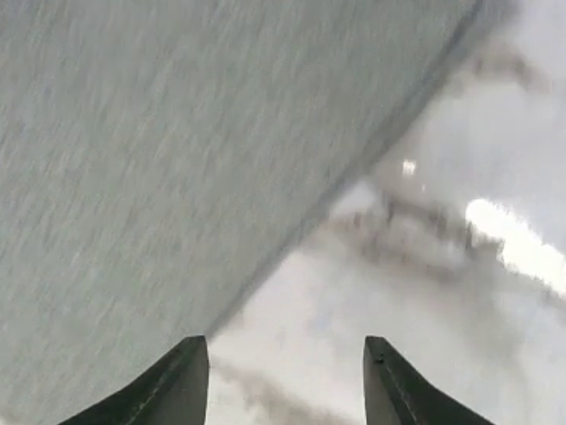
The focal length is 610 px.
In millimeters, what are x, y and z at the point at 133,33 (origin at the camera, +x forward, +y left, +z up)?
(189, 44, 53)

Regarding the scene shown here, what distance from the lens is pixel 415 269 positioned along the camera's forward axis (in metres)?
0.191

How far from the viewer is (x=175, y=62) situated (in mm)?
188

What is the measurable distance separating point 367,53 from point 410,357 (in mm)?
103

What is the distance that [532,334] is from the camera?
187 mm

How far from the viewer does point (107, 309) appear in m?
0.245

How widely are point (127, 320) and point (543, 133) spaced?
169 mm

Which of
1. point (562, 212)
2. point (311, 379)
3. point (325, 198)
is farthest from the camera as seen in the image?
point (311, 379)

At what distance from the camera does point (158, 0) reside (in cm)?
18.2

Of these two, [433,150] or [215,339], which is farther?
[215,339]

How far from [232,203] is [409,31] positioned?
7.8 cm

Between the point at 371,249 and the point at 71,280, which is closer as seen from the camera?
the point at 371,249

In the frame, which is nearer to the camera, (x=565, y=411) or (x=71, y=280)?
(x=565, y=411)

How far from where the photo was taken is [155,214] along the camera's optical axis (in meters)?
0.216

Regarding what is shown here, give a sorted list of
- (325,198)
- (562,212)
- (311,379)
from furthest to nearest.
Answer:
1. (311,379)
2. (325,198)
3. (562,212)

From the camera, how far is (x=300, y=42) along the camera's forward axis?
0.173 metres

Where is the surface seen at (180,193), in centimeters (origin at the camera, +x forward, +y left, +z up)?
(20.9, 3.5, 0.6)

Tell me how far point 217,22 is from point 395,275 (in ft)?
0.307

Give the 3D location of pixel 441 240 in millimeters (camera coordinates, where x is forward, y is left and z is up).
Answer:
(184, -48, -9)

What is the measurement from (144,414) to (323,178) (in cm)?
10.9

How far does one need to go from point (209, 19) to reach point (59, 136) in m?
0.072

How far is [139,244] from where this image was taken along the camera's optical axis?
22.4 centimetres

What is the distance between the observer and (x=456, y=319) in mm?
193
